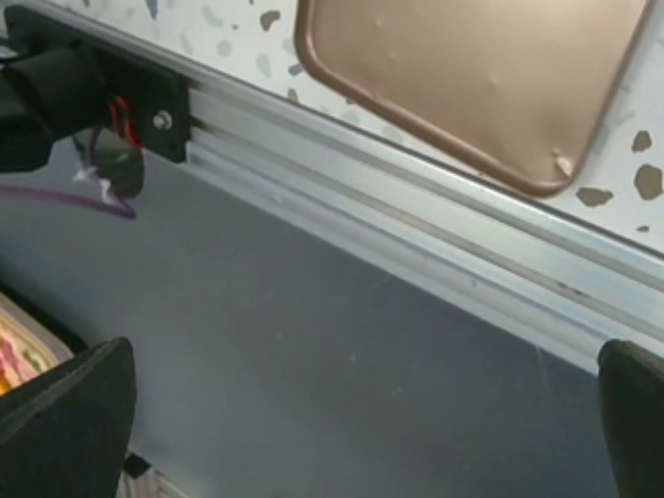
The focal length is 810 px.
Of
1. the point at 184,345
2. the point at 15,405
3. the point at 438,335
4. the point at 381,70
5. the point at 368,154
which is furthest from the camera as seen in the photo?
the point at 184,345

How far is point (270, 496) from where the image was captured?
2.528 ft

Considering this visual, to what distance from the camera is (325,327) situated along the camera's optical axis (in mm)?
595

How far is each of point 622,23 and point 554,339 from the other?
0.620ft

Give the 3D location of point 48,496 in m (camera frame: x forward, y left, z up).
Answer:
(0.112, 0.039, -0.034)

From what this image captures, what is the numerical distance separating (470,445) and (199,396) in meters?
0.31

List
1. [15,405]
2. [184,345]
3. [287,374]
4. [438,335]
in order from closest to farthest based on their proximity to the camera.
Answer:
[15,405]
[438,335]
[287,374]
[184,345]

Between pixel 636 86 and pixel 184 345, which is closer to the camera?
pixel 636 86

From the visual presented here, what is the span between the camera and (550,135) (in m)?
0.41

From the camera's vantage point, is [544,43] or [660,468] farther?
[544,43]

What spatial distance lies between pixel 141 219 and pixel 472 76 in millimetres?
362

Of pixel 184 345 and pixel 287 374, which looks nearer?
pixel 287 374

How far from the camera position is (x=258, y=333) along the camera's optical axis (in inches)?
25.78

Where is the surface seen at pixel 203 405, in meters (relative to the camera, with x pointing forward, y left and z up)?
(0.772, 0.122, -0.149)

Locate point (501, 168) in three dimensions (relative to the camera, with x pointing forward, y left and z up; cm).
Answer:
(43.2, -9.2, 4.4)

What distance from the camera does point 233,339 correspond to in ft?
2.24

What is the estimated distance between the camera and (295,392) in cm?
66.1

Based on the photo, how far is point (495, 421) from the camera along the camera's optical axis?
0.53m

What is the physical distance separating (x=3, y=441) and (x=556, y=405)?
43.2 centimetres

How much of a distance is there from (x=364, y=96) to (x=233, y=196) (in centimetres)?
16.2

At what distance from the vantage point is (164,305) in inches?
28.72

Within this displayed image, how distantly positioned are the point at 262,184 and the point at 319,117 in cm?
8.2

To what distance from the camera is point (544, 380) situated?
0.48 metres
